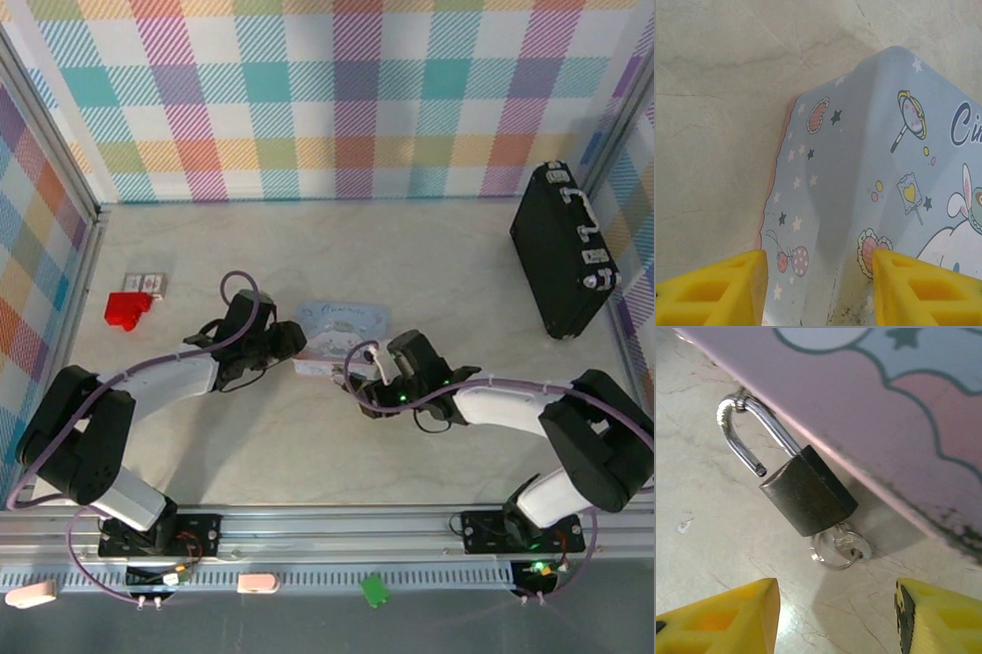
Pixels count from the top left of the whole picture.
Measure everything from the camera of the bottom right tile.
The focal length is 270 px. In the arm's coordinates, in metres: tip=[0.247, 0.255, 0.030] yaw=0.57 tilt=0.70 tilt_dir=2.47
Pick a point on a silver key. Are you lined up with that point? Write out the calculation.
Silver key: pixel (852, 545)
Where the gripper would land if lowered straight down: (848, 584)
Offset right in the picture ≈ 0.002 m
Offset up in the picture ≈ 0.016 m
Picture right, in the arm's axes = (cos(yaw), sin(yaw)) = (cos(0.57), sin(0.57)) = (0.842, 0.540)
Picture up, in the arm's axes = (-sin(yaw), cos(yaw)) = (-0.540, 0.842)
Move = offset right * picture right + offset up * picture up = 0.002 * (0.842, 0.540) + 0.016 * (-0.540, 0.842) = (-0.007, 0.015) m
New position = tip + move = (0.247, 0.255) + (-0.007, 0.015) = (0.240, 0.270) m
Distance to move = sqrt((-0.007)^2 + 0.015^2) = 0.017 m
Lined up (within 0.02 m)? 0.017 < 0.02, so yes
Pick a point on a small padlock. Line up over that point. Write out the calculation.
Small padlock: pixel (808, 494)
Where the gripper would land if lowered straight down: (848, 584)
Offset right in the picture ≈ -0.007 m
Offset up in the picture ≈ 0.033 m
Picture right, in the arm's axes = (cos(yaw), sin(yaw)) = (cos(0.57), sin(0.57)) = (0.842, 0.540)
Picture up, in the arm's axes = (-sin(yaw), cos(yaw)) = (-0.540, 0.842)
Move = offset right * picture right + offset up * picture up = -0.007 * (0.842, 0.540) + 0.033 * (-0.540, 0.842) = (-0.024, 0.024) m
New position = tip + move = (0.247, 0.255) + (-0.024, 0.024) = (0.223, 0.279) m
Distance to move = sqrt((-0.024)^2 + 0.024^2) = 0.034 m
Lined up before the move (within 0.02 m)? 0.034 >= 0.02, so no
